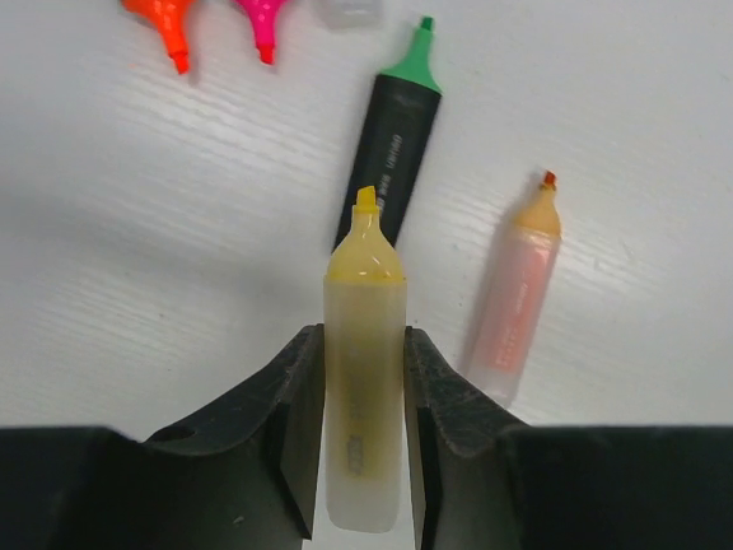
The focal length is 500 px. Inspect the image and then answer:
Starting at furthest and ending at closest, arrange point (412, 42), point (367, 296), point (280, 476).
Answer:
point (412, 42), point (367, 296), point (280, 476)

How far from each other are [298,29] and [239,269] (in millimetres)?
96

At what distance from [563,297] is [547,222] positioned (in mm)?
39

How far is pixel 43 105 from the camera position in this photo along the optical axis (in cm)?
18.8

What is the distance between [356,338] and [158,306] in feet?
0.344

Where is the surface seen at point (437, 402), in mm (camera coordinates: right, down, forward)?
(13, 23, 88)

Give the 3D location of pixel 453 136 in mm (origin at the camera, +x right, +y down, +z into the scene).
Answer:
(36, -57, 207)

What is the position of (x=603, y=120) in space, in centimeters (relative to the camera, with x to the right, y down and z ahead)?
(10.3, -6.7, 21.3)

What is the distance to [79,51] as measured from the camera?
187 millimetres

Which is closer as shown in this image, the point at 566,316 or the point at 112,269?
the point at 112,269

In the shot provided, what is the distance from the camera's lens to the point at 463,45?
203 millimetres

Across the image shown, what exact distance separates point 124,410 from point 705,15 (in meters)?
0.299

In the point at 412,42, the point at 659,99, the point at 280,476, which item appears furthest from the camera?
the point at 659,99

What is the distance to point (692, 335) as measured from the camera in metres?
0.230

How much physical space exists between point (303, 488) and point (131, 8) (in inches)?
6.78

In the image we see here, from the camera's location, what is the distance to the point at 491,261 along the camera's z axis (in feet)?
0.707

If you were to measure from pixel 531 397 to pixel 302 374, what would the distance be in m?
0.153

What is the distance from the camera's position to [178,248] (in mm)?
200

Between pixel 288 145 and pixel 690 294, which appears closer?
pixel 288 145

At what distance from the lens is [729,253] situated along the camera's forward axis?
22.7 cm

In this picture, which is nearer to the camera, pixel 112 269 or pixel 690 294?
pixel 112 269

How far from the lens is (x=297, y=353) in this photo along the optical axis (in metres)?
0.120

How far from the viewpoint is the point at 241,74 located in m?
0.195
